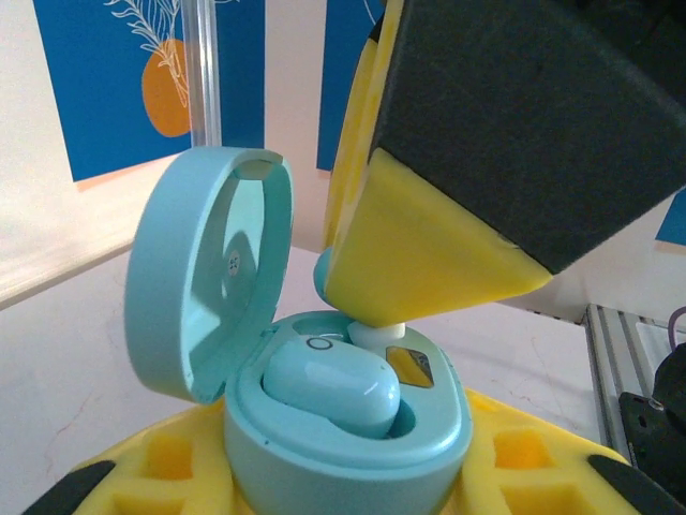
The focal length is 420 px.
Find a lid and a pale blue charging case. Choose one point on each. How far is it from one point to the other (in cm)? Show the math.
Lid: at (184, 290), depth ≈ 7.2 cm
Pale blue charging case: at (187, 236), depth ≈ 7.3 cm
Gap in the image plane ≈ 0.9 cm
Depth gap = 7.3 - 7.2 = 0.1 cm
Total distance = √(gap in the image plane² + depth gap²) = √(0.9² + 0.1²) = 0.9 cm
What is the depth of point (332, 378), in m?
0.072
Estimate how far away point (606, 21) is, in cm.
5.7
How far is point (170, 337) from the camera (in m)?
0.075
